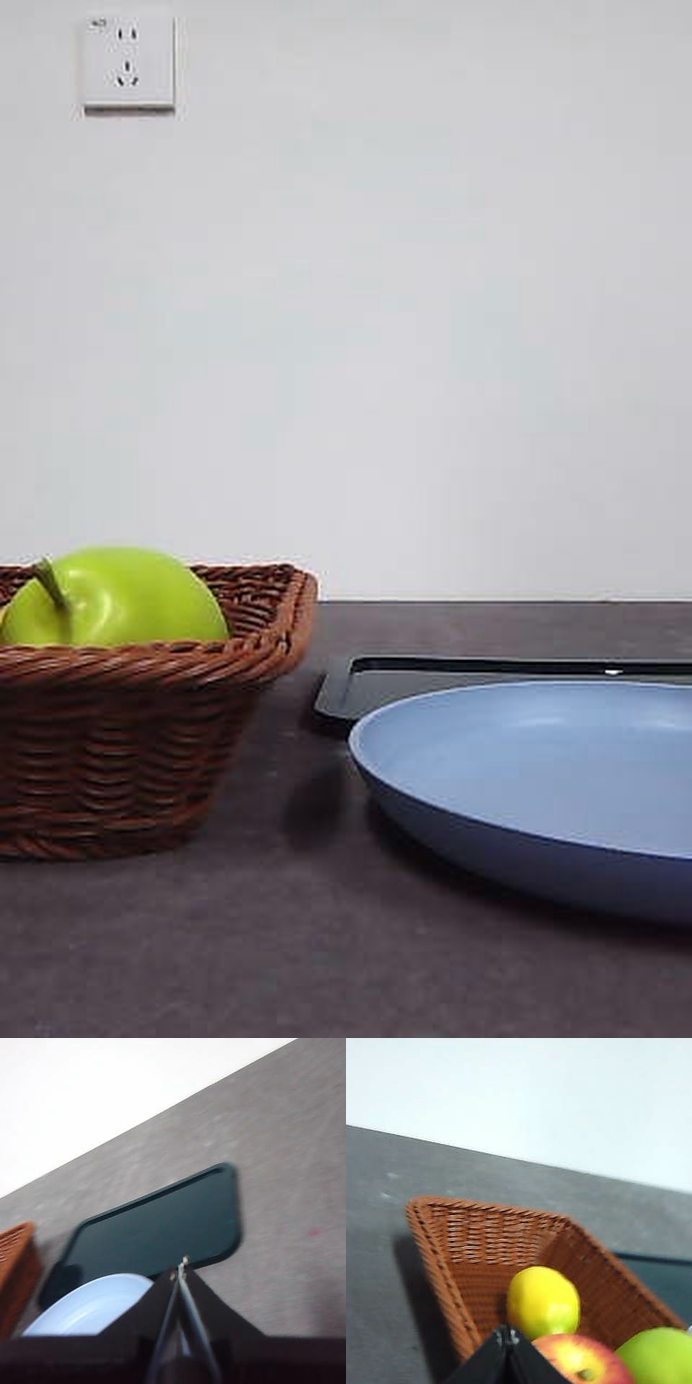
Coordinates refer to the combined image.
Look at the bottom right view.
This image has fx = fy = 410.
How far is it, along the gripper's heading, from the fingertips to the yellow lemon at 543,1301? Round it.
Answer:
15 cm from the fingertips.
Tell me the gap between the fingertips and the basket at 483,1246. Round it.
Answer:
Roughly 29 cm.
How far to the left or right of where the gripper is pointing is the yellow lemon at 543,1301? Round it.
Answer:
Should be 3 cm to the right.
